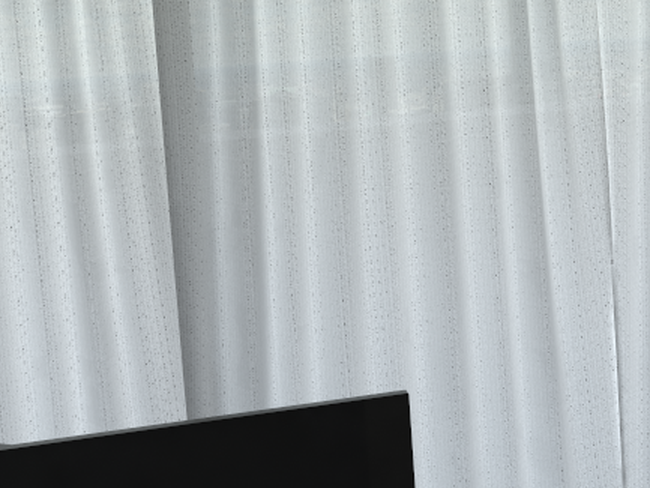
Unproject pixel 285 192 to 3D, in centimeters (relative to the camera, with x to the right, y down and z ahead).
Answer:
(-9, -13, 326)

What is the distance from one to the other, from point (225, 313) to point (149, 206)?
0.32 meters

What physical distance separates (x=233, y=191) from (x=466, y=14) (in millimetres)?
722

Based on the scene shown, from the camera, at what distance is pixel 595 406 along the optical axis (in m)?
3.49

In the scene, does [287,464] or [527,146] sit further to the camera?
[527,146]

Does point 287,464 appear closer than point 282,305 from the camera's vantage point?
Yes

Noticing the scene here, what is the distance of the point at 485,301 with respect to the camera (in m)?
3.41

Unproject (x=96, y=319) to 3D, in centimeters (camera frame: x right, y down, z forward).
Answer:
(-53, 17, 325)

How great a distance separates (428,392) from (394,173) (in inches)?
22.9

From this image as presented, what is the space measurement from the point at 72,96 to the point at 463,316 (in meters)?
1.09

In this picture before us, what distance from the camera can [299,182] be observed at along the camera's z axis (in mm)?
3293

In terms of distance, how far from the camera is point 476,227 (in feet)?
11.1

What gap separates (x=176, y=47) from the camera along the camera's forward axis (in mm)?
3168

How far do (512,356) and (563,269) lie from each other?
0.26m

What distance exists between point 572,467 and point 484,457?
0.79ft

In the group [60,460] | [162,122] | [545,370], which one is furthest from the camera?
[545,370]

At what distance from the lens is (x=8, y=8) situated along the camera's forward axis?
313 cm

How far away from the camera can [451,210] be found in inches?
130

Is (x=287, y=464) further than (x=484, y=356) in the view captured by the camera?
No

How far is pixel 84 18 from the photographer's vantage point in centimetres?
318

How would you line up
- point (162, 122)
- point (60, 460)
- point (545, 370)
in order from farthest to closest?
point (545, 370), point (162, 122), point (60, 460)

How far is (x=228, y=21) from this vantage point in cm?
314

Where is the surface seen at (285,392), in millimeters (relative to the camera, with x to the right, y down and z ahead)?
(-91, 362, 3370)
